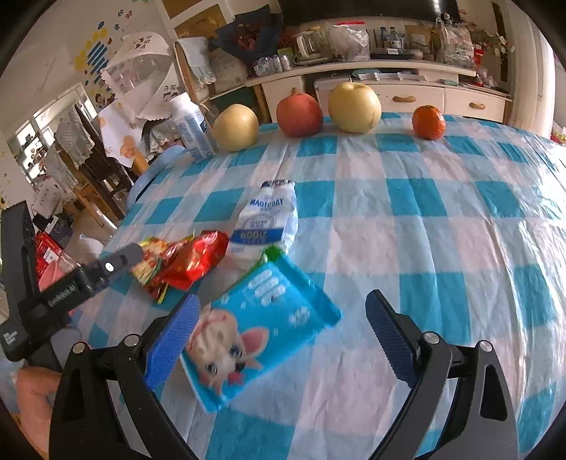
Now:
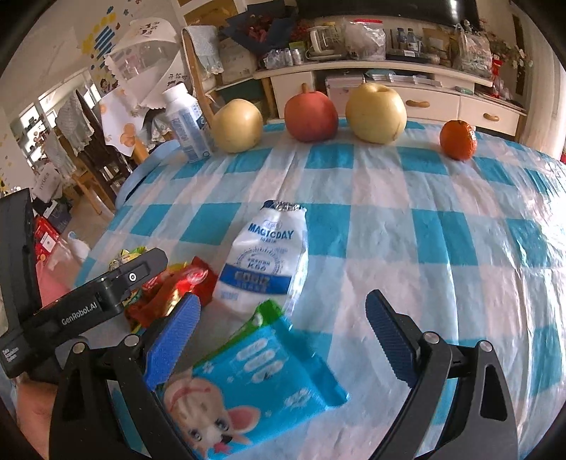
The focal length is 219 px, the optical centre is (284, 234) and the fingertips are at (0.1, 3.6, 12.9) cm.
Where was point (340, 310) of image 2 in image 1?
[330, 255]
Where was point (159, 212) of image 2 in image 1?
[171, 204]
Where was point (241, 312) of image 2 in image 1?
[249, 258]
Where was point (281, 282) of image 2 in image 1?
[276, 233]
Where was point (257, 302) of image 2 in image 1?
[261, 249]
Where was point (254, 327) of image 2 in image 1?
[261, 263]
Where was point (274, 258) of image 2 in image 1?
[270, 218]
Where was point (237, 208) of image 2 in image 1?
[241, 191]
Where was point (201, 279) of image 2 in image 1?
[213, 239]
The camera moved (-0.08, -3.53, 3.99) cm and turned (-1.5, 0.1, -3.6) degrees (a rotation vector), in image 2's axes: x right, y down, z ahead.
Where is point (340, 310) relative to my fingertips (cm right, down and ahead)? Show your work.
Match in image 1: (330, 255)
Lens distortion: too large to triangulate
Depth ≈ 13.1 cm
Right of the camera ≈ 3.6 cm
Down from the camera ≈ 4.9 cm
Offset = (right, down, depth) − fingertips = (3.6, 4.9, 13.1) − (0.1, 3.6, 12.9) = (3.5, 1.3, 0.2) cm
Would closing now pinch that exact spot? maybe
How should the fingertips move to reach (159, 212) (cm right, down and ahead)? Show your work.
Match in image 1: (171, 204)
Lens distortion: too large to triangulate
Depth ≈ 25.8 cm
Right of the camera ≈ -16.8 cm
Down from the camera ≈ -2.9 cm
Offset = (right, down, depth) − fingertips = (-16.8, -2.9, 25.8) − (0.1, 3.6, 12.9) = (-16.9, -6.5, 12.9) cm
Would closing now pinch that exact spot? no
